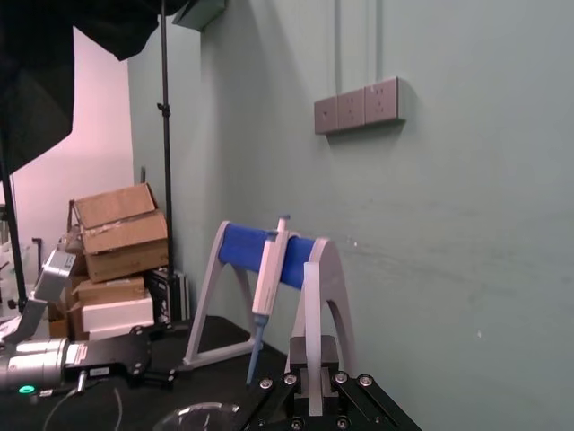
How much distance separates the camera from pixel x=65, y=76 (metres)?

1.170 m

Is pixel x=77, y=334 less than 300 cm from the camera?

yes

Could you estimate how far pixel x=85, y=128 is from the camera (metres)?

2.252 m

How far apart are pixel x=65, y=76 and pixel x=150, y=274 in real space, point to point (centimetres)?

102.1 cm

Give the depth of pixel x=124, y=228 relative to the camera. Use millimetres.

1740 mm

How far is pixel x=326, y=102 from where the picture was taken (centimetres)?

90.3 cm

